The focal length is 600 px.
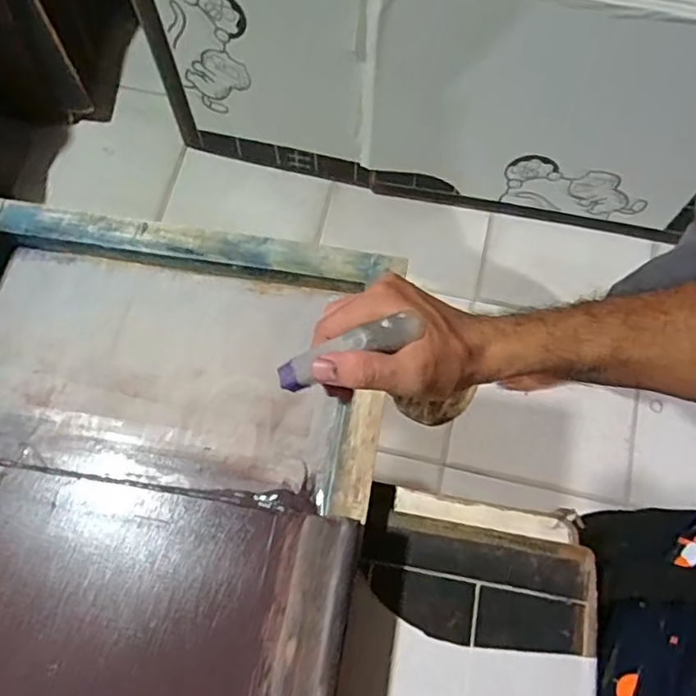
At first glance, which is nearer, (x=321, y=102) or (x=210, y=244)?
(x=210, y=244)

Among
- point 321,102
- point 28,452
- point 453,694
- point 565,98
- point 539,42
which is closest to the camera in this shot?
point 453,694

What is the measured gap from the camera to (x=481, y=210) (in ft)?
4.91

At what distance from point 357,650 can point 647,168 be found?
1161 millimetres

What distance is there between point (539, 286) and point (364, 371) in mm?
1196

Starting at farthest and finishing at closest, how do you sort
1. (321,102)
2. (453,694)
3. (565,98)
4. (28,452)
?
(321,102), (565,98), (28,452), (453,694)

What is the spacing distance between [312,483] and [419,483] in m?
0.78

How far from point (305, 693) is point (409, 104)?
3.645 feet

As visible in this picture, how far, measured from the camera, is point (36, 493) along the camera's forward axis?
0.58m

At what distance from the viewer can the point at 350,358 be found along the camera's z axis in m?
0.36

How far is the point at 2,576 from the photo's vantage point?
0.56 m

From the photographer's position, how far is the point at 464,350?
0.38 meters

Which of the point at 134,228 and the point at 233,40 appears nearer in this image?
the point at 134,228

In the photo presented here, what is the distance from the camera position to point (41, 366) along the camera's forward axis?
621 millimetres

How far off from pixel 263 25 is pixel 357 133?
0.30 m

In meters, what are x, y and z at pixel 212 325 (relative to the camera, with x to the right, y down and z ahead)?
(-0.143, -0.024, 0.638)

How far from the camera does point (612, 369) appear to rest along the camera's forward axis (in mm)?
393

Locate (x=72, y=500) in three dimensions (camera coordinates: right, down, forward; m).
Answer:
(-0.265, 0.146, 0.580)

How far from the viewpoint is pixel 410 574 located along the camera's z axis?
56.5 cm

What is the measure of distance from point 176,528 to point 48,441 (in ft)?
0.51

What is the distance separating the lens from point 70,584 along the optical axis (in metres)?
0.56

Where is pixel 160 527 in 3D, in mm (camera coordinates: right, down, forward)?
(-179, 171, 577)

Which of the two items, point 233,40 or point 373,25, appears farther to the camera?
point 233,40
